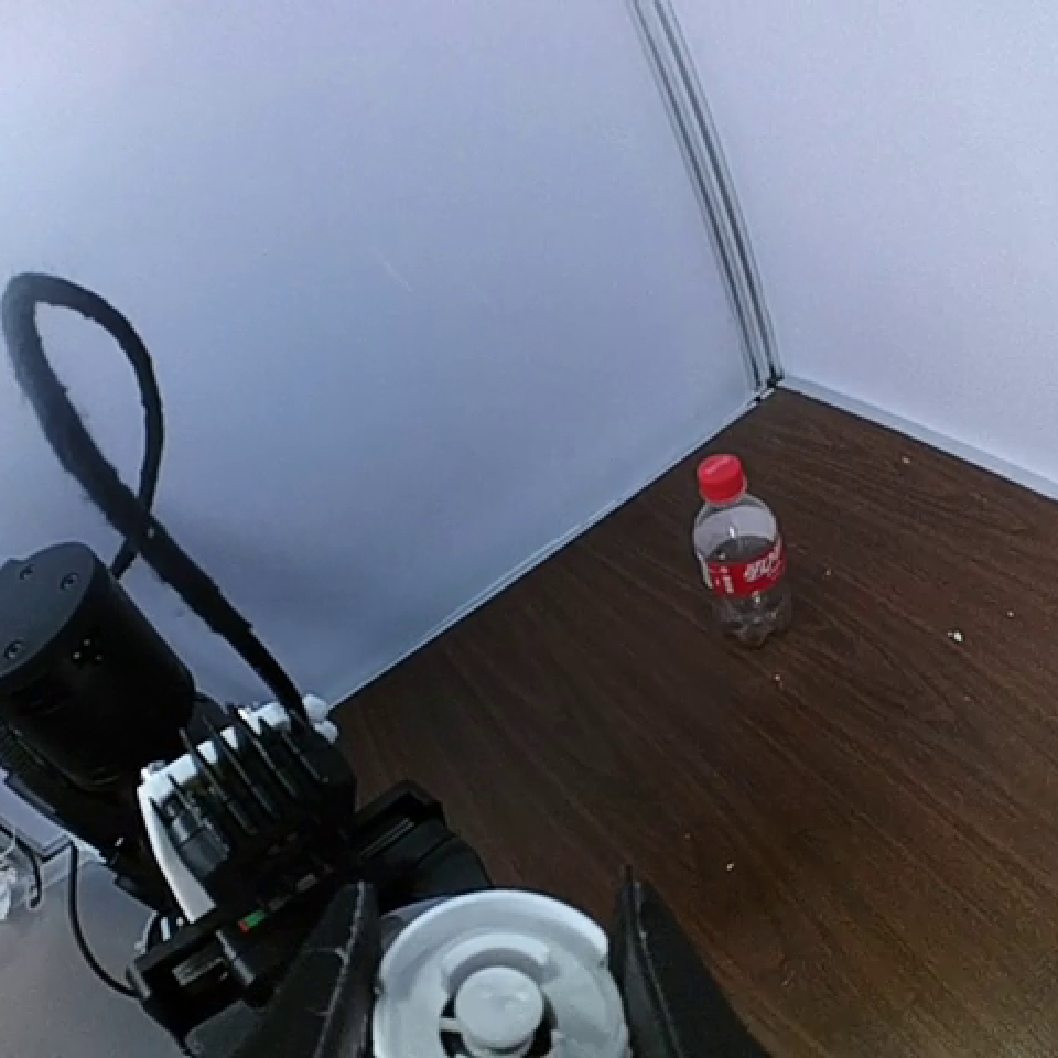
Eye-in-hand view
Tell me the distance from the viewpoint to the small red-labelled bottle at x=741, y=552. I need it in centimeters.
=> 49.1
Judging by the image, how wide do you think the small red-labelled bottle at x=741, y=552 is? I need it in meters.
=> 0.061
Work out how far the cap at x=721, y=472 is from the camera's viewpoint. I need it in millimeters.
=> 472
